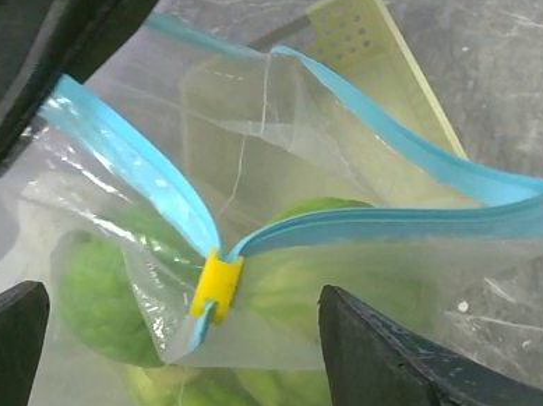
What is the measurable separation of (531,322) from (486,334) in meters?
0.028

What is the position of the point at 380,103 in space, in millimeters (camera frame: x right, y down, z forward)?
(101, -93, 536)

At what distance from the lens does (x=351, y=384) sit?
130mm

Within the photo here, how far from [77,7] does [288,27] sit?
56.6cm

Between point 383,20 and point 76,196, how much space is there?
437 millimetres

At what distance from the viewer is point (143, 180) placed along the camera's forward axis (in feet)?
0.449

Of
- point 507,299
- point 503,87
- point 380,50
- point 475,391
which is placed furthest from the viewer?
point 380,50

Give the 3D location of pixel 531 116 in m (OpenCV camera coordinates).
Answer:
(0.210, -0.070, 0.476)

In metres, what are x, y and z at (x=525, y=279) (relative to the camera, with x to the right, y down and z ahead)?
(0.174, 0.054, 0.397)

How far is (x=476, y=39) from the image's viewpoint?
0.552 metres

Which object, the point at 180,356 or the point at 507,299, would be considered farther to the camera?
the point at 507,299

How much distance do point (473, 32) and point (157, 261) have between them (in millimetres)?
506

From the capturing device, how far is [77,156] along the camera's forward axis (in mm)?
141

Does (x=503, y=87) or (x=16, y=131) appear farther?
(x=503, y=87)

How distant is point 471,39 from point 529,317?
29.1 centimetres

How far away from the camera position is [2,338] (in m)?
0.114

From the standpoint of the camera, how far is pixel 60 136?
14.0cm

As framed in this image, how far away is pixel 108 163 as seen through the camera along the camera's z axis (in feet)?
0.457

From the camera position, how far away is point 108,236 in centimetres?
14.4

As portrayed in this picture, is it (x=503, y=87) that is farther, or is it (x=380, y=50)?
(x=380, y=50)

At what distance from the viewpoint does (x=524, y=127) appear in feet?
1.552

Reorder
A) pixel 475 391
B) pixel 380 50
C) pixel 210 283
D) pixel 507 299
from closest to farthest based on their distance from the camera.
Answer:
pixel 475 391
pixel 210 283
pixel 507 299
pixel 380 50

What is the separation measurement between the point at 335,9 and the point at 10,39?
44.7 cm
